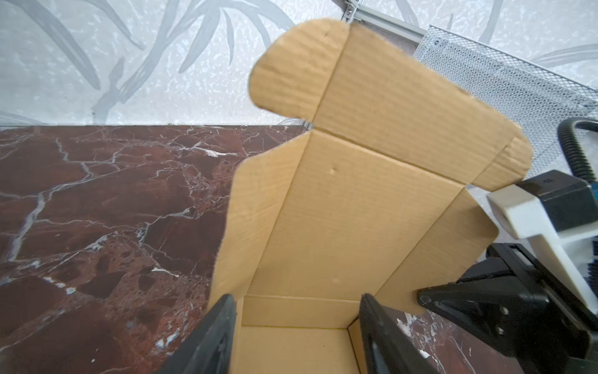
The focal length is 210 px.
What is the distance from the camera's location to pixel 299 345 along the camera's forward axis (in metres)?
0.221

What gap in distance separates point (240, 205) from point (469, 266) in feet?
0.707

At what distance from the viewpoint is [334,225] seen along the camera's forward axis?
0.159 meters

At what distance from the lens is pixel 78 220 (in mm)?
226

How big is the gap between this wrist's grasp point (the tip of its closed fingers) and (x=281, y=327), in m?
0.162

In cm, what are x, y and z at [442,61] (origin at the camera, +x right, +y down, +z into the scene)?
(36.6, -29.3, 53.1)

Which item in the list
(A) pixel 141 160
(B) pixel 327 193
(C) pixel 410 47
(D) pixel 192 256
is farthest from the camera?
(C) pixel 410 47

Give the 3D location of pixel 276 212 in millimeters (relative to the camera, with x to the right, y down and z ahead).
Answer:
(-14, 16, 137)

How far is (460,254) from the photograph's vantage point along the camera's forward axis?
0.619 ft

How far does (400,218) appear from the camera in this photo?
16.7 centimetres

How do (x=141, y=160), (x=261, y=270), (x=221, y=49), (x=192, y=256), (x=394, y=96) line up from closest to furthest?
(x=394, y=96) → (x=261, y=270) → (x=192, y=256) → (x=141, y=160) → (x=221, y=49)

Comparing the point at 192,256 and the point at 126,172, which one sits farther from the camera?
the point at 126,172

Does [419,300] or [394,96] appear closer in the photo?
[394,96]

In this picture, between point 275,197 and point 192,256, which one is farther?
point 192,256

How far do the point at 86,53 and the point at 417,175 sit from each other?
47.4 cm

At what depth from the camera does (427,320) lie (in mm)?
324

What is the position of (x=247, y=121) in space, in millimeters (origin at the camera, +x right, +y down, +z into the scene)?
(-151, -181, 631)

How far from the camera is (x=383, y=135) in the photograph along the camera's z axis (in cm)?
12.7

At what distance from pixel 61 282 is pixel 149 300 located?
7.1cm

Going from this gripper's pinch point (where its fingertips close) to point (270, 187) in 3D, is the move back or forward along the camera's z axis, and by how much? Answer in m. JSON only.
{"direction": "forward", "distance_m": 0.019}

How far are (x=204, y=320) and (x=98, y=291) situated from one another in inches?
7.42

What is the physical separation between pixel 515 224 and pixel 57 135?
0.527 m

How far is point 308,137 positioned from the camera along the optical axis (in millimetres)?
120

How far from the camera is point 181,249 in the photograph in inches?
9.79

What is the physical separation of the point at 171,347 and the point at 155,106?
0.412 m

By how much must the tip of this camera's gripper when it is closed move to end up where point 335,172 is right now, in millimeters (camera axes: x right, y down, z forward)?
(24, -58, 40)

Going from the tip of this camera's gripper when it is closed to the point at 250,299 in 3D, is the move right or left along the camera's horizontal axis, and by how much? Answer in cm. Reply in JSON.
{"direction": "left", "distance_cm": 4.4}
